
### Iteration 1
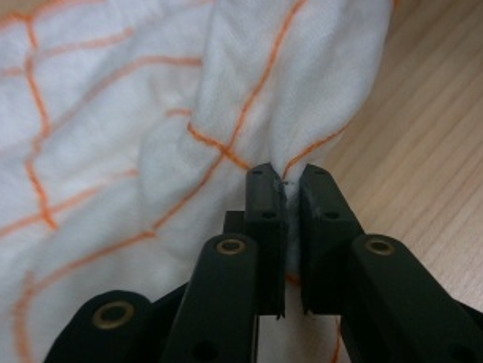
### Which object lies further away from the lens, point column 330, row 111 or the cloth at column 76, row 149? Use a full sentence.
Of the two, point column 330, row 111 and the cloth at column 76, row 149, the farther is the cloth at column 76, row 149.

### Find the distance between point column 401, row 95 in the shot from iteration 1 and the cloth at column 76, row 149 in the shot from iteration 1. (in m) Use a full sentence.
The estimated distance from the cloth at column 76, row 149 in the shot from iteration 1 to point column 401, row 95 in the shot from iteration 1 is 0.136 meters.

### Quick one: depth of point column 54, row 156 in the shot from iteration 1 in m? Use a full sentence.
The distance from the camera to point column 54, row 156 in the shot from iteration 1 comes out to 0.147 meters.


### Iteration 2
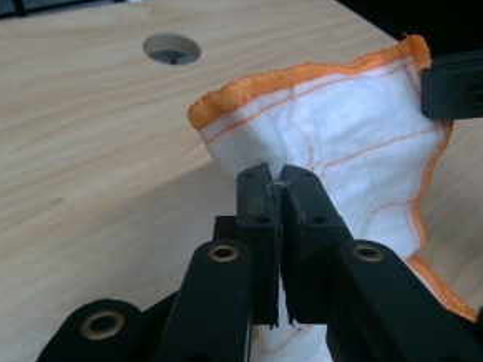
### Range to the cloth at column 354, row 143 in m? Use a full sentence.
The range from the camera to the cloth at column 354, row 143 is 0.146 meters.

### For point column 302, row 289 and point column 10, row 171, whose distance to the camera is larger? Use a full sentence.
Of point column 302, row 289 and point column 10, row 171, the one sitting further away is point column 10, row 171.


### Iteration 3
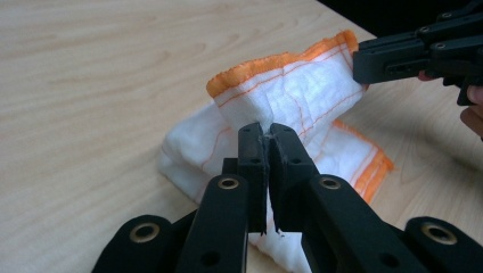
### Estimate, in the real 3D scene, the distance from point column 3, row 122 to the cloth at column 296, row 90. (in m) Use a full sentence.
Between point column 3, row 122 and the cloth at column 296, row 90, the distance is 0.180 meters.

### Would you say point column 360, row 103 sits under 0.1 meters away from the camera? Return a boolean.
False


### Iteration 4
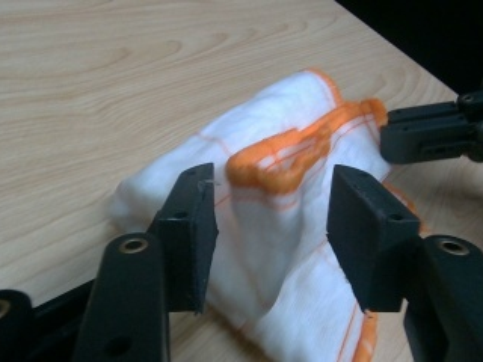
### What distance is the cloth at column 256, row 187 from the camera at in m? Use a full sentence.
From the viewpoint of this photo, the cloth at column 256, row 187 is 0.118 meters away.

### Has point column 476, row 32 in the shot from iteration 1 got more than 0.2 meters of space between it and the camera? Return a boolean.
False

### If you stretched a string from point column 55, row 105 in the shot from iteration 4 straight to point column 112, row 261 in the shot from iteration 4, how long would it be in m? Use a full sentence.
A string stretched from point column 55, row 105 in the shot from iteration 4 to point column 112, row 261 in the shot from iteration 4 would measure 0.143 meters.

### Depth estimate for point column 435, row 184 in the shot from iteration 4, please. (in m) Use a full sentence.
Relative to the camera, point column 435, row 184 in the shot from iteration 4 sits at a depth of 0.244 meters.

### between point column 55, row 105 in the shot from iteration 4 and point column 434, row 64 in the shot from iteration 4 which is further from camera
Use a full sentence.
Depth comparison of point column 55, row 105 in the shot from iteration 4 and point column 434, row 64 in the shot from iteration 4: the farther is point column 434, row 64 in the shot from iteration 4.

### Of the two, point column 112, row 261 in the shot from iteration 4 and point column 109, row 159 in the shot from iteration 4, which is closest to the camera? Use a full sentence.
Measured from the camera, the closer of point column 112, row 261 in the shot from iteration 4 and point column 109, row 159 in the shot from iteration 4 is point column 112, row 261 in the shot from iteration 4.

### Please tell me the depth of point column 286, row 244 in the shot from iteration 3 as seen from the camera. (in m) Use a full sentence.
The distance between the lens and point column 286, row 244 in the shot from iteration 3 is 0.110 meters.

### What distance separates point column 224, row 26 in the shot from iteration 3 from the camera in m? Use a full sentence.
The camera is separated from point column 224, row 26 in the shot from iteration 3 by 0.293 meters.

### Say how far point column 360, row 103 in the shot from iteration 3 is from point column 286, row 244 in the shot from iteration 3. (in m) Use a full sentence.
A straight line from point column 360, row 103 in the shot from iteration 3 to point column 286, row 244 in the shot from iteration 3 would be 0.200 meters long.

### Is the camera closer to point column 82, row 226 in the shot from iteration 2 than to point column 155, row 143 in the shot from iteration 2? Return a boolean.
True

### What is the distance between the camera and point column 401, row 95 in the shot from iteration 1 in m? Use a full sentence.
Point column 401, row 95 in the shot from iteration 1 has a depth from the camera of 0.136 meters.

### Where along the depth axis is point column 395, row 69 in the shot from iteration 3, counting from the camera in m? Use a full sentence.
Point column 395, row 69 in the shot from iteration 3 appears at a camera distance of 0.160 meters.

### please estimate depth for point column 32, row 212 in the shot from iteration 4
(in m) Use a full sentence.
Looking through the camera, point column 32, row 212 in the shot from iteration 4 is about 0.135 meters away.

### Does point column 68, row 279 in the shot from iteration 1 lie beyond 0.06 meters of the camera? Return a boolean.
True

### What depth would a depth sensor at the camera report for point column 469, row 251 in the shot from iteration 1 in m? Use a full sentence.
Point column 469, row 251 in the shot from iteration 1 lies at roughly 0.110 meters from the camera.

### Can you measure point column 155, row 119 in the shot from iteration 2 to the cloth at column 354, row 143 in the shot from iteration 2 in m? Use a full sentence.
Taking depth into account, point column 155, row 119 in the shot from iteration 2 and the cloth at column 354, row 143 in the shot from iteration 2 are 0.158 meters apart.

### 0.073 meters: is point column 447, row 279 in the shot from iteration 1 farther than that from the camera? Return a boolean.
True

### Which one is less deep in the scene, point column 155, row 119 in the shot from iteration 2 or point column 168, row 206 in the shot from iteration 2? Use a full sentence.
In the comparison between point column 155, row 119 in the shot from iteration 2 and point column 168, row 206 in the shot from iteration 2, the closer to the camera is point column 168, row 206 in the shot from iteration 2.

